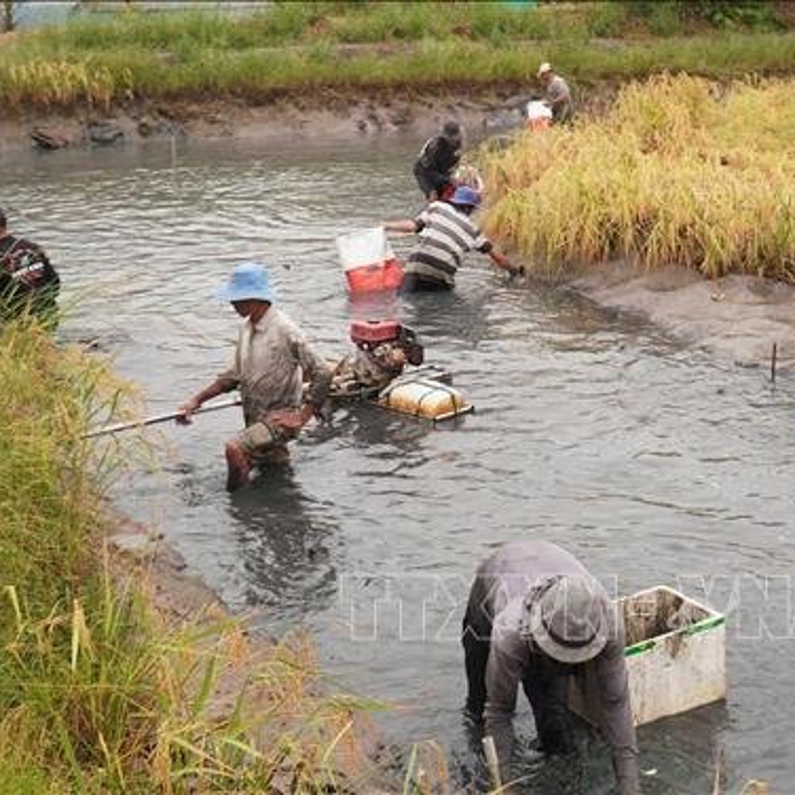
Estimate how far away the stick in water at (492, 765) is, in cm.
532.0
